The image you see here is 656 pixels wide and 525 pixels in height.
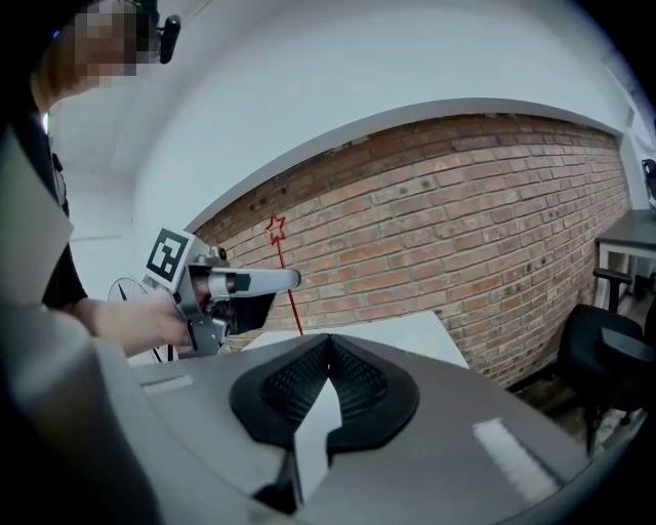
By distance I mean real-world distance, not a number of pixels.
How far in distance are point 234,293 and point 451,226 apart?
2.054 feet

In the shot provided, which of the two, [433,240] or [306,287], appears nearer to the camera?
[433,240]

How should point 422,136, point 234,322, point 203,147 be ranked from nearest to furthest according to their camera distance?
1. point 234,322
2. point 422,136
3. point 203,147

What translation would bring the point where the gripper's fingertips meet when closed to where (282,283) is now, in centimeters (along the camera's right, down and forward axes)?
(-4.8, -2.6, 6.5)

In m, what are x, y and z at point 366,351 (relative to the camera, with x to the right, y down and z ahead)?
(0.021, 0.052, 0.080)

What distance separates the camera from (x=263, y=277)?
0.162 metres

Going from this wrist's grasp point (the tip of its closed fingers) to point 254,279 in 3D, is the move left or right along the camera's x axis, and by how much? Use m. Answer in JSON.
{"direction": "left", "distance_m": 0.075}

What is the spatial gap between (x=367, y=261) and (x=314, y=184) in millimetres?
369

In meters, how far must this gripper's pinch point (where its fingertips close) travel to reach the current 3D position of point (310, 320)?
0.604

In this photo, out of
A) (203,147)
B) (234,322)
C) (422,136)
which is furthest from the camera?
(203,147)

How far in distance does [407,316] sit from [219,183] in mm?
952

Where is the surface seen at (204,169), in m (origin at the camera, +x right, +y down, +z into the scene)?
(-0.625, -0.450, 0.579)

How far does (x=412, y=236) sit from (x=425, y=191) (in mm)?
168

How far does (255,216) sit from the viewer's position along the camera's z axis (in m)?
0.682

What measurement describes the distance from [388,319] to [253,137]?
0.889 meters

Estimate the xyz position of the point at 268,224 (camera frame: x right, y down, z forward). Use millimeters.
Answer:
(-282, -164, 665)

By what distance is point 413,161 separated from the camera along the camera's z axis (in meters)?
0.458

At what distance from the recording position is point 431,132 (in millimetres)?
416

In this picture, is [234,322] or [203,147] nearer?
[234,322]

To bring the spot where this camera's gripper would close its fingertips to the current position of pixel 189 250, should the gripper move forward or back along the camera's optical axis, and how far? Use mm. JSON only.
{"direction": "forward", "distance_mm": 21}

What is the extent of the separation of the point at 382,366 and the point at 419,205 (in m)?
0.557

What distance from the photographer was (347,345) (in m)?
0.090

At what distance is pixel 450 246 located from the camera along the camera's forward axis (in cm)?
46.2

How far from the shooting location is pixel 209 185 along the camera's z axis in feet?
1.888

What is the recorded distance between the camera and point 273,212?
649 mm

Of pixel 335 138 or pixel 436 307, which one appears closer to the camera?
pixel 335 138

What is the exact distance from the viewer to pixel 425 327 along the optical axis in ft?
1.413
